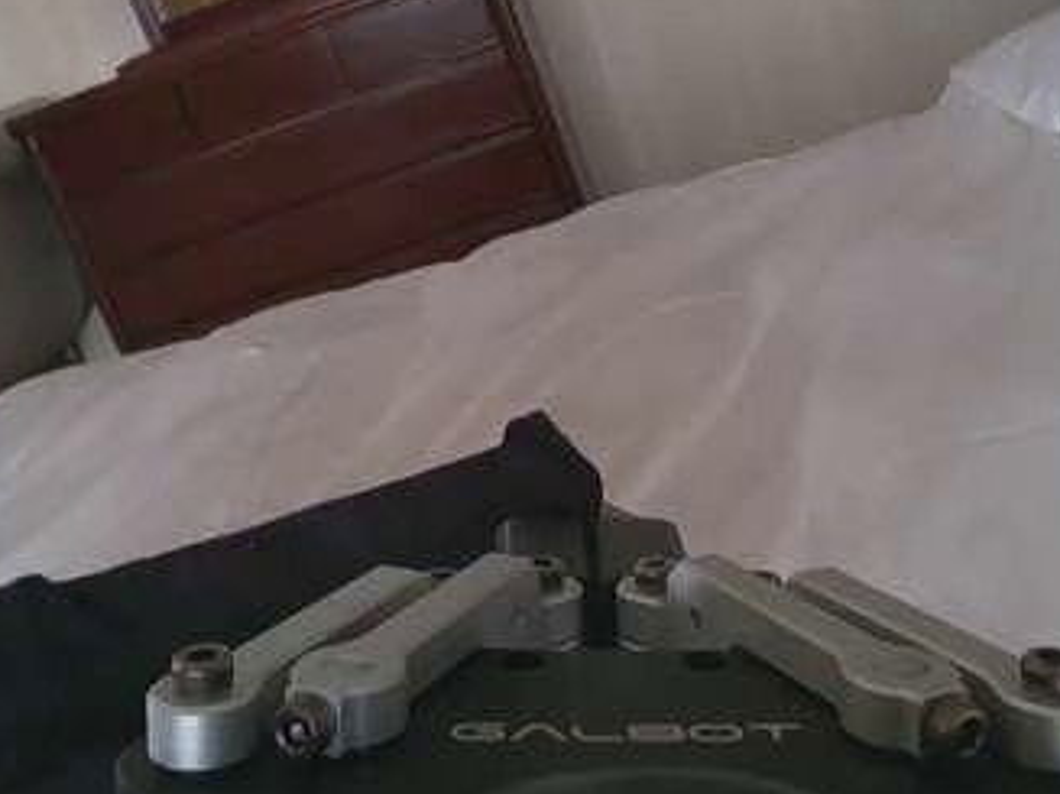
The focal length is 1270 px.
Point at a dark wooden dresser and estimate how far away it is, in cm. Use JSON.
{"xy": [329, 128], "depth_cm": 282.3}
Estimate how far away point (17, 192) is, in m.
2.958
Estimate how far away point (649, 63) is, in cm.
323.2
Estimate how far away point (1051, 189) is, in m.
0.879
